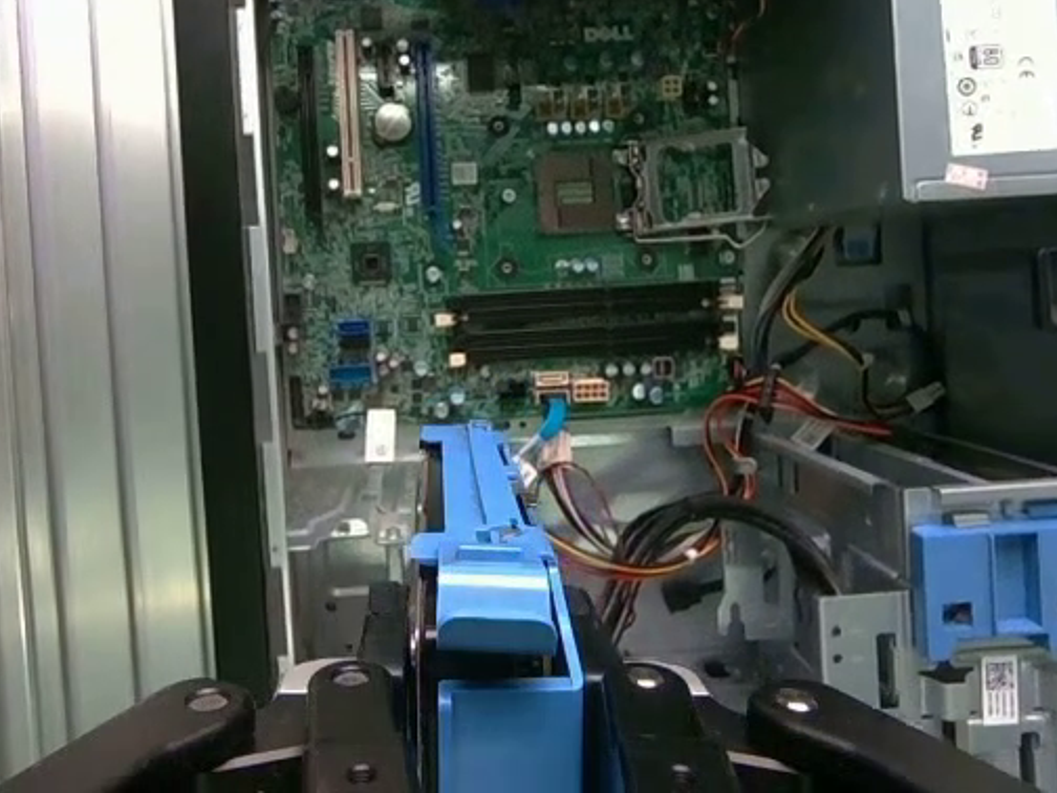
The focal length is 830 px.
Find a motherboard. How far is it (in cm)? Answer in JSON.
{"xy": [516, 189], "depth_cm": 43.9}
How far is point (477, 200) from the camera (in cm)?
43.9
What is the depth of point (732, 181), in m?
0.432
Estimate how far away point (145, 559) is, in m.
0.460
